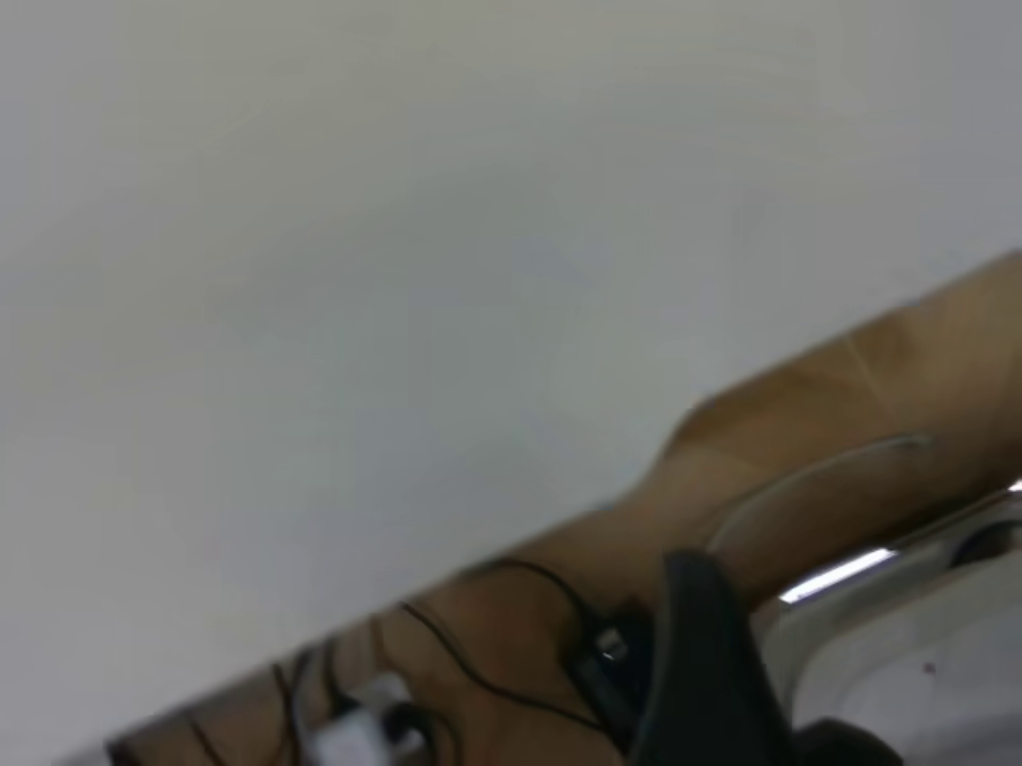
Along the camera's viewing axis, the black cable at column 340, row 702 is 121.5 cm out.
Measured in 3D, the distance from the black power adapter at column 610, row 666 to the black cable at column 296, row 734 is 41.5 cm.
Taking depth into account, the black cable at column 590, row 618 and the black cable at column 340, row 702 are 32.5 cm apart.
